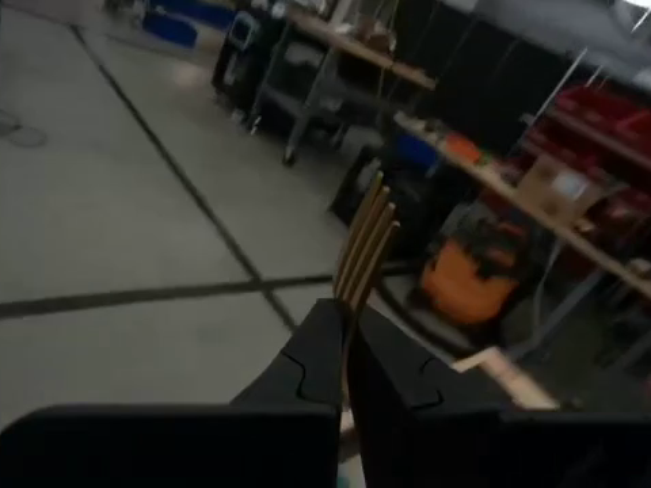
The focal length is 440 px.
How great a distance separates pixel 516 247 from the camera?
236.0cm

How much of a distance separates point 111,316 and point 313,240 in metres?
1.369

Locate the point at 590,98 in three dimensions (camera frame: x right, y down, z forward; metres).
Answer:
(1.983, -1.092, 3.349)

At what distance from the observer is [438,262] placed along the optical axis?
2.522m

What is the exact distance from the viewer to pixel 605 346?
10.399 ft

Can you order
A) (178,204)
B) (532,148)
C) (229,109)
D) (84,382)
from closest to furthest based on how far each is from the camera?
(84,382)
(178,204)
(532,148)
(229,109)

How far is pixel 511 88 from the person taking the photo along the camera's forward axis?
147.84 inches

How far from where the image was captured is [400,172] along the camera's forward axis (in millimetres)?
2794

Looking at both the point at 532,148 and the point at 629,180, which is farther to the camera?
the point at 532,148

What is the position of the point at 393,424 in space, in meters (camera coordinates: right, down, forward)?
(0.010, 0.027, 0.066)

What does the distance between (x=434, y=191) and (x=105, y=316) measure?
1.996m

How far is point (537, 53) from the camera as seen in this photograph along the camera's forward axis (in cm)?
368.2

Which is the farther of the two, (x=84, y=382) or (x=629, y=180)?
(x=629, y=180)

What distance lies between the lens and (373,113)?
381.0 centimetres

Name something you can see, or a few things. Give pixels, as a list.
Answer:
- tines (358,271)
- gold fork (362,239)

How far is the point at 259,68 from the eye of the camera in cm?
366.5

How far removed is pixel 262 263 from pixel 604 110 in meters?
2.845

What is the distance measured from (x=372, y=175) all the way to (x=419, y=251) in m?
0.587
